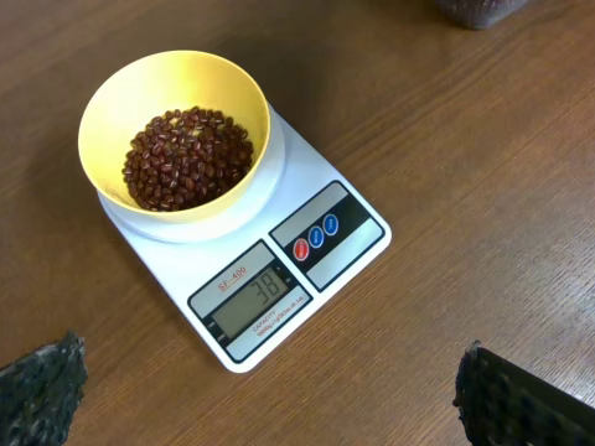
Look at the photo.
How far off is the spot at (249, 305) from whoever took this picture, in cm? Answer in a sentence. Relative to the camera, the spot at (249, 305) sits at a depth of 27.3 cm.
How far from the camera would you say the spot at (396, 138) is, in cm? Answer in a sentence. Looking through the camera, the spot at (396, 138) is about 34.9 cm away.
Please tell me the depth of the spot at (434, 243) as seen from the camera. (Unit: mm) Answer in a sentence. The spot at (434, 243) lies at roughly 314 mm from the camera.
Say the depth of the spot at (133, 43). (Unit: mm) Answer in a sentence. Measured from the camera, the spot at (133, 43) is 383 mm away.
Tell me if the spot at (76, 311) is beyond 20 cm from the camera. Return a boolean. true
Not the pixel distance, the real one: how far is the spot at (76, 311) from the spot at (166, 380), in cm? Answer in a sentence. The spot at (166, 380) lies at a distance from the spot at (76, 311) of about 8.6 cm.
